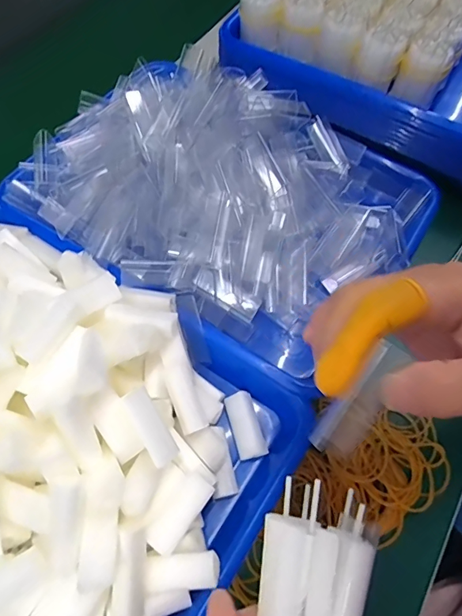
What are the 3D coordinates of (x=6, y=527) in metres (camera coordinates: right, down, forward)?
(-0.123, 0.119, 0.230)

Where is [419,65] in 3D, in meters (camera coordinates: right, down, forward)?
(0.165, -0.213, 0.385)

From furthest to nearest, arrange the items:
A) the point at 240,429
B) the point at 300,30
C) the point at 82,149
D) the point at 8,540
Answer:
the point at 300,30, the point at 82,149, the point at 240,429, the point at 8,540

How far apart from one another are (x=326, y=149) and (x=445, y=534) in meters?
0.327

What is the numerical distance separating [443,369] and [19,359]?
0.748 ft

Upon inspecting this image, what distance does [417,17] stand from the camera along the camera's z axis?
1.328 feet

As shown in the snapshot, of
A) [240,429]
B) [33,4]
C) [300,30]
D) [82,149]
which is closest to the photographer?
[240,429]

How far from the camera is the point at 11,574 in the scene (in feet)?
0.711

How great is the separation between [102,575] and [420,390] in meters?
0.177

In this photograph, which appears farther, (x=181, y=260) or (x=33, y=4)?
(x=33, y=4)

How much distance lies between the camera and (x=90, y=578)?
209mm

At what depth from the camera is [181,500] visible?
25.0cm

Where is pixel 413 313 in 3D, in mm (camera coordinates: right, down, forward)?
(78, 2, 186)

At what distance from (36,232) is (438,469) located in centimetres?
36.0

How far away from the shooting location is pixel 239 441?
30.5 centimetres

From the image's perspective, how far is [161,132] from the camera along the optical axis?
0.356m

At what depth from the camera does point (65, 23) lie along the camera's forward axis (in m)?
1.678

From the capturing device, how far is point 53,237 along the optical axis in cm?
35.2

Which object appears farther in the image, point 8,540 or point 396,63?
point 396,63

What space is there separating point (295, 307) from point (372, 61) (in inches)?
9.42

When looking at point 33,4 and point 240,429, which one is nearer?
point 240,429

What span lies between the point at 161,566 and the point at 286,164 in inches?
11.92

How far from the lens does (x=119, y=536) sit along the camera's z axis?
22.4cm
